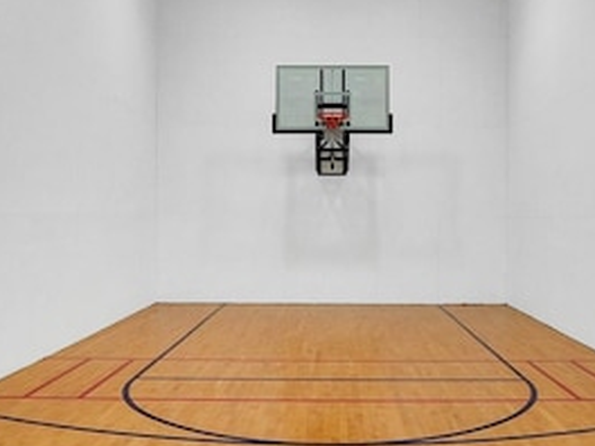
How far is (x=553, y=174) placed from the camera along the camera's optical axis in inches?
257

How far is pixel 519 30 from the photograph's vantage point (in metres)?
7.67

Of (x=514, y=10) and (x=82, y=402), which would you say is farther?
(x=514, y=10)

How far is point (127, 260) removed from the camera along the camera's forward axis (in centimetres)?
725

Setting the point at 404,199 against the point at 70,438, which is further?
the point at 404,199

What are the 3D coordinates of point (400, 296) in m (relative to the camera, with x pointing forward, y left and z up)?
(8.32, -1.09, -0.77)

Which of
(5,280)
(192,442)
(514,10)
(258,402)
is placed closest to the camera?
(192,442)

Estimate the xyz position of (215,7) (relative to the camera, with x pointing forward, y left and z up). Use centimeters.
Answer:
(836, 86, 228)

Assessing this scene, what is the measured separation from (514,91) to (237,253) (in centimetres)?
331

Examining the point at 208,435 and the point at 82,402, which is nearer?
the point at 208,435

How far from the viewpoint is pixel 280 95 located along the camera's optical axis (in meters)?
8.29

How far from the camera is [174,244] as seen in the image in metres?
8.40

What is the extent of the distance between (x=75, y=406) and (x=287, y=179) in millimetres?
4816

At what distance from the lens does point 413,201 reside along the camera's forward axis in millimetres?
8287

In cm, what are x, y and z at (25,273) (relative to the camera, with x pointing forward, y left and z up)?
(486, 164, -30)

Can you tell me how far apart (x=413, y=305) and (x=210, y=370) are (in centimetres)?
393

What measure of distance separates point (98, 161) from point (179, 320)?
62.3 inches

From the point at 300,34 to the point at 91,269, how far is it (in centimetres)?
359

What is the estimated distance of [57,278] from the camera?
5426 millimetres

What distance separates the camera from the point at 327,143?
26.7 ft

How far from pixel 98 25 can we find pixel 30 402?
3.45 meters

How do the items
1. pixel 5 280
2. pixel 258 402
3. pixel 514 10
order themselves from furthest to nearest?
pixel 514 10
pixel 5 280
pixel 258 402

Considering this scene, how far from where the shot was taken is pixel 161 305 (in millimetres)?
8176
